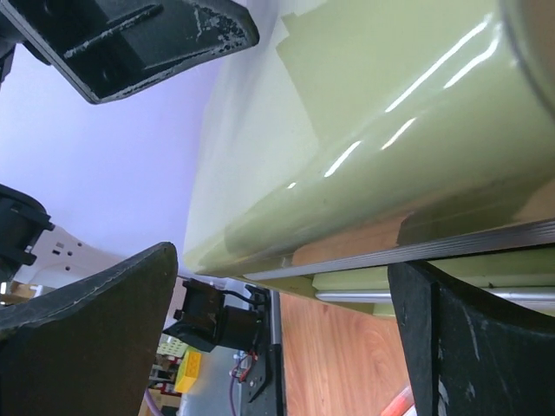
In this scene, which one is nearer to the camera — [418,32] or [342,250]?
[418,32]

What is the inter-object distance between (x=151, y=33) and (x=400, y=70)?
4.48 inches

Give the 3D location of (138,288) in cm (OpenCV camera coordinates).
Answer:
(-4.1, 2.4, 11.3)

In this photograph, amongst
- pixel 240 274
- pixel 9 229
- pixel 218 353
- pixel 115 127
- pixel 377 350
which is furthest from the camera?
pixel 218 353

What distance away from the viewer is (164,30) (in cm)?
13.9

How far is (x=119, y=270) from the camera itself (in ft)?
0.36

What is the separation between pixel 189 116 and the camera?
71.0cm

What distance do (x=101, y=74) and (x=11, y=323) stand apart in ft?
0.40

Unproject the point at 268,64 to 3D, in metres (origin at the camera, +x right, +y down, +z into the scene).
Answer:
(-0.003, -0.053, 0.138)

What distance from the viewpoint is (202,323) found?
524 mm

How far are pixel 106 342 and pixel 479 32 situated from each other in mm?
102

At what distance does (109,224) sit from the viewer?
85.7cm

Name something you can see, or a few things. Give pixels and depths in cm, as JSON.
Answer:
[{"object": "chest", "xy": [365, 112], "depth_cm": 6.9}]

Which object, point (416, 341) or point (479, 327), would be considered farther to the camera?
point (416, 341)

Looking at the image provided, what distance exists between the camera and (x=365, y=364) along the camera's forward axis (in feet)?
1.08

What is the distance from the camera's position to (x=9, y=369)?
0.07m

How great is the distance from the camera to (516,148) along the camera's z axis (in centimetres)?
5.0

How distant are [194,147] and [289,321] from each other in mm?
404
